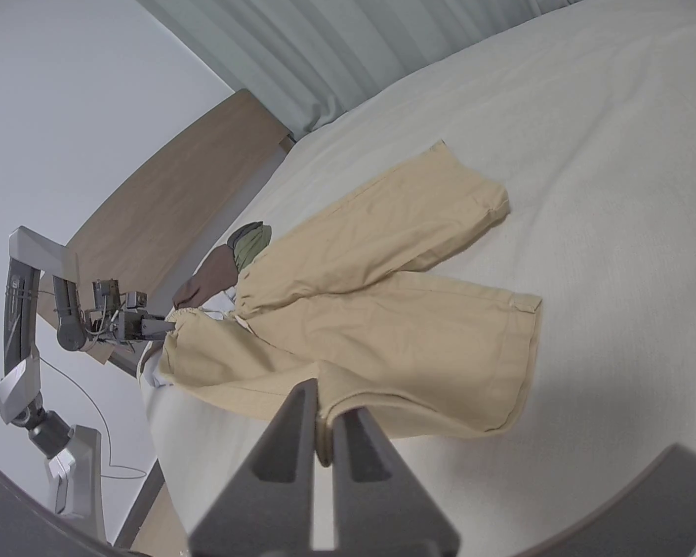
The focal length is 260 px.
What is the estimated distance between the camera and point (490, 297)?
0.200 metres

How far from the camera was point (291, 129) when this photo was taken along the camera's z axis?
4.240 ft

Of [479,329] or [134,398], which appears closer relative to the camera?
[479,329]

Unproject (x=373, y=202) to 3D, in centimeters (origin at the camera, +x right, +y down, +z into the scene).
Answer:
(4.0, -11.4, 37.9)

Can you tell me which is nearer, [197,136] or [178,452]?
[178,452]

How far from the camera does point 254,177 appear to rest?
1.224 metres

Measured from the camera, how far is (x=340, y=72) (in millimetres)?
1005

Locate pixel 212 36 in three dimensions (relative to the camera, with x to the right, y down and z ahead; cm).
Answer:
(-68.9, -126.2, 87.1)

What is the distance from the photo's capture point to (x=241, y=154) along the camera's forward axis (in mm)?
1160

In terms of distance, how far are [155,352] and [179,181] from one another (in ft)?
2.604

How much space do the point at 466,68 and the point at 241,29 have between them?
3.663 ft

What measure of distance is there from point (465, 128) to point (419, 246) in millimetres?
285

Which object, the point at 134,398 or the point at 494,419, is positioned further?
the point at 134,398

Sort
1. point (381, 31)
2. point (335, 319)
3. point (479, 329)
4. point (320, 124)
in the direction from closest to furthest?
1. point (479, 329)
2. point (335, 319)
3. point (381, 31)
4. point (320, 124)

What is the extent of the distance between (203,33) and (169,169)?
81.3 cm

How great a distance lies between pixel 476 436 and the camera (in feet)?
0.457

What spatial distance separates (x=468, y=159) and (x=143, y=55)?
64.42 inches

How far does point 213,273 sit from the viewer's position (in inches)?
23.69

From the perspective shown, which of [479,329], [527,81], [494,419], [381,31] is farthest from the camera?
[381,31]

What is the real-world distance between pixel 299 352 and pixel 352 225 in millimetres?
193

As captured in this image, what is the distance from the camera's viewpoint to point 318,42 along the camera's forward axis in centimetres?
89.2

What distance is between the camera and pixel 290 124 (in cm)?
127.2

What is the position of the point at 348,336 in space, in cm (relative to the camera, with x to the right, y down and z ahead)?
(0.1, 5.8, 25.5)
